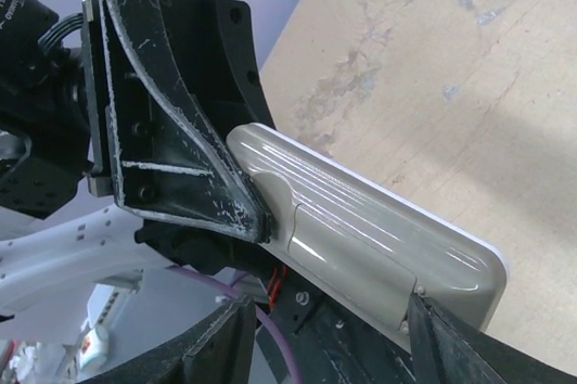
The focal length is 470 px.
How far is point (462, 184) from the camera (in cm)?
37.0
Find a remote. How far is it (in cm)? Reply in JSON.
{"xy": [368, 231], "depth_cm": 16.3}
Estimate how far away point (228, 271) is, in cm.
58.2
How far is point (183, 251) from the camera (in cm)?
40.9
